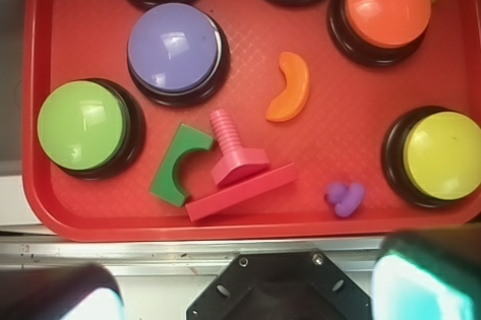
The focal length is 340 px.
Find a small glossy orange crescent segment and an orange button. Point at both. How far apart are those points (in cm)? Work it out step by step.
Small glossy orange crescent segment: at (292, 86), depth ≈ 27.8 cm
Orange button: at (386, 6), depth ≈ 26.3 cm
Gap in the image plane ≈ 9.8 cm
Depth gap = 27.8 − 26.3 = 1.5 cm
Straight-line distance = √(gap in the image plane² + depth gap²) = √(9.8² + 1.5²) = 9.9 cm
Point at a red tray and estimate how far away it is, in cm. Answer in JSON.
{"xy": [352, 124], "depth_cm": 29.1}
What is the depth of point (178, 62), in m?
0.26
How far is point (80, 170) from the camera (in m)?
0.26
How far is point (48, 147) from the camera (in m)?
0.26
